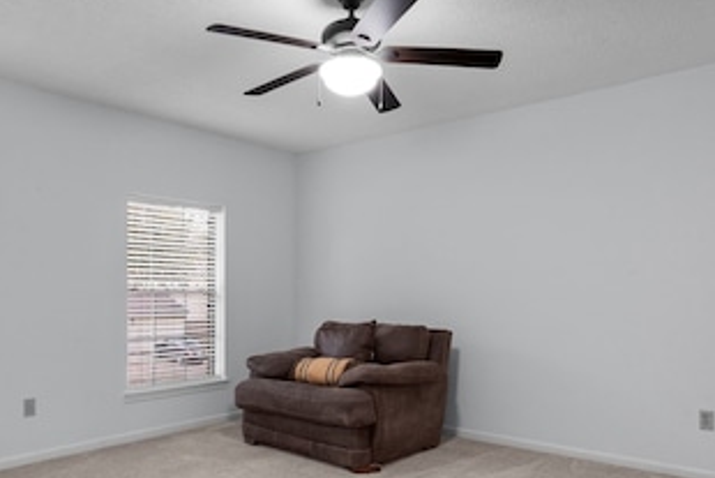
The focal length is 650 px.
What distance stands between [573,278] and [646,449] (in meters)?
1.23

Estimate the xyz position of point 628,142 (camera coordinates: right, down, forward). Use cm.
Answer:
(180, -63, 451)

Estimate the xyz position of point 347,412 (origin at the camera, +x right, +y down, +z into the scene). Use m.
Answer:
(-0.07, 1.12, 4.09)

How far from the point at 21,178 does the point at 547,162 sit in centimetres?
370

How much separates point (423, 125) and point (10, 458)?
4.00m

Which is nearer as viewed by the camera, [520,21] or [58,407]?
[520,21]

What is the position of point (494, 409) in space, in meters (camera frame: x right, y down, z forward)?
(1.05, 1.33, 4.95)

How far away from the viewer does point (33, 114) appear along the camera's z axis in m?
4.43

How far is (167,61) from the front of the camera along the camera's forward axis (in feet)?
13.1

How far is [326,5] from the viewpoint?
327 centimetres

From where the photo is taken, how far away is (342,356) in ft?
16.7

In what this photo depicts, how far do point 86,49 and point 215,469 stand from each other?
2.70 meters

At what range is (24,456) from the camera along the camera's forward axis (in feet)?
13.6

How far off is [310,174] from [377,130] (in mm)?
1006

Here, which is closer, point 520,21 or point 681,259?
point 520,21

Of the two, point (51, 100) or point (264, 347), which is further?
point (264, 347)

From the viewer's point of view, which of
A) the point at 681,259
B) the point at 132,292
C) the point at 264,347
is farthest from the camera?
the point at 264,347

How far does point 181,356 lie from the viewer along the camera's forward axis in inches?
212

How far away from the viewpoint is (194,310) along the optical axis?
5544mm

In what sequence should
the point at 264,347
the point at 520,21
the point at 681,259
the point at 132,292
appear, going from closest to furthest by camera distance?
the point at 520,21, the point at 681,259, the point at 132,292, the point at 264,347

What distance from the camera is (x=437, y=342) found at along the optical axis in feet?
16.2

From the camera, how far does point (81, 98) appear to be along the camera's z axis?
4710 millimetres

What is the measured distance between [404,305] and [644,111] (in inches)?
92.1
